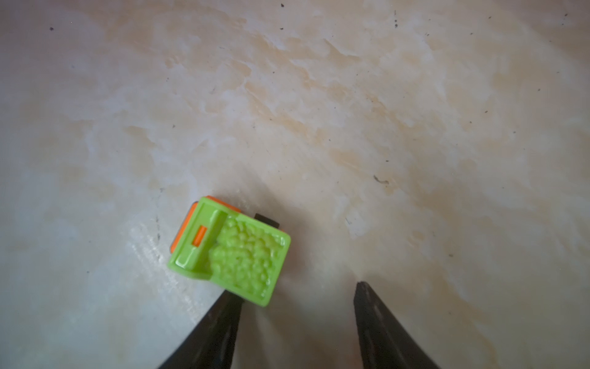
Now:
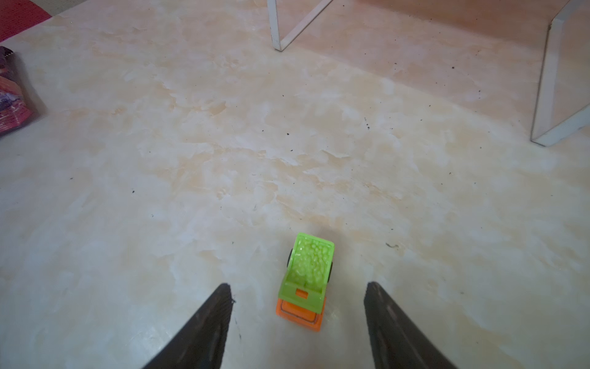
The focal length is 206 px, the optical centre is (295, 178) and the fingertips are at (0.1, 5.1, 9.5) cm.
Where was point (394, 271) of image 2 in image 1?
[374, 210]
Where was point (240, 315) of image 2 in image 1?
[164, 212]
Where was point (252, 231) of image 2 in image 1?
[202, 118]
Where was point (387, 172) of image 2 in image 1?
[403, 89]
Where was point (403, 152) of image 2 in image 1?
[432, 69]
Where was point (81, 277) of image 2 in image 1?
out of view
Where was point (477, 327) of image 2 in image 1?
[455, 297]
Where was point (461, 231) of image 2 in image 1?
[475, 184]
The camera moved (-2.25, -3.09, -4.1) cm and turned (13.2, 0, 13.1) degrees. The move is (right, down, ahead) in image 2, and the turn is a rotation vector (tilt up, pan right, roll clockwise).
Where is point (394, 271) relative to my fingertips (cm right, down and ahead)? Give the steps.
Match in image 1: (374, 210)
Lens distortion: small, but non-square pixels can throw off triangulation
Depth by eye ≈ 14.8 cm
Right of the camera ≈ 7.1 cm
Down from the camera ≈ 6.2 cm
From the fingertips = (right, down, depth) - fingertips = (7.1, 6.2, 14.8) - (0.1, 5.1, 9.5) = (7.0, 1.1, 5.3) cm
Is that point where the fingertips would close? no
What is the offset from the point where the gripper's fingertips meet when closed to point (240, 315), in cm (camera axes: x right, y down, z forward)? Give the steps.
Match in image 1: (164, 212)
Lens distortion: small
Corrected for the turn = (164, 212) rotated by (-13.2, 0, -13.1) degrees = (170, 296)
Parallax in x = 170 - 240 = -70 px
Pixels from centre = 170 - 295 = -125 px
Depth = (focal length * move right - pixels from centre * move ahead) / parallax = (206 * (-2.25) - (-125) * (-4.1)) / (-70) = (-463.5 - 512.5) / (-70) = -976 / (-70) = 13.9 cm
Right of the camera ≈ -3.8 cm
Down from the camera ≈ 8.6 cm
From the fingertips = (right, down, depth) - fingertips = (-3.8, 8.6, 13.9) - (0.1, 5.1, 9.5) = (-3.9, 3.5, 4.4) cm
Is that point where the fingertips would close? no
